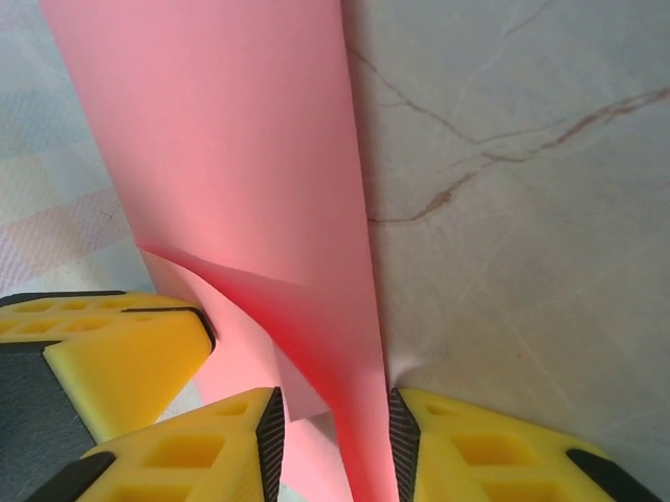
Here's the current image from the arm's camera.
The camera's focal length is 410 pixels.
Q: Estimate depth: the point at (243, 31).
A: About 6.9 cm.
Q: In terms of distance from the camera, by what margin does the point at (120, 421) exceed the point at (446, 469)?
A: About 4.5 cm.
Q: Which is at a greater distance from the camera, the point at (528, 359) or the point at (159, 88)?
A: The point at (159, 88).
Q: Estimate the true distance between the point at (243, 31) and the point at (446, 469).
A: About 7.6 cm.
